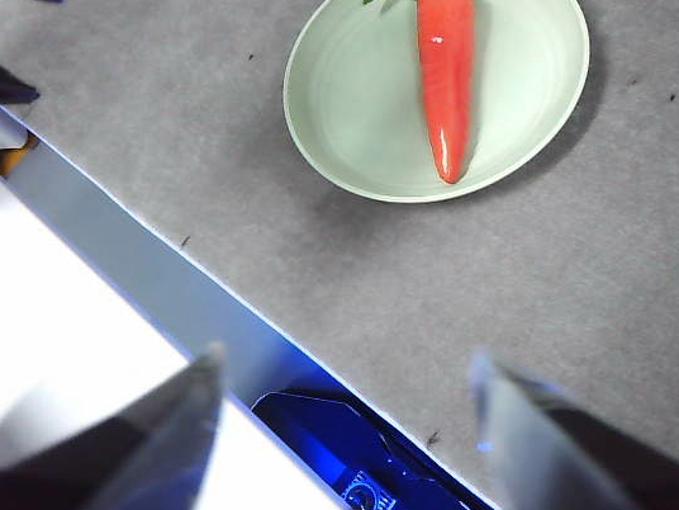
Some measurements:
camera depth of the plate located at (355, 116): 0.401 meters
camera depth of the spot at pixel (169, 14): 0.496 meters
camera depth of the spot at pixel (319, 20): 0.412 meters
camera depth of the spot at pixel (114, 138): 0.462 meters
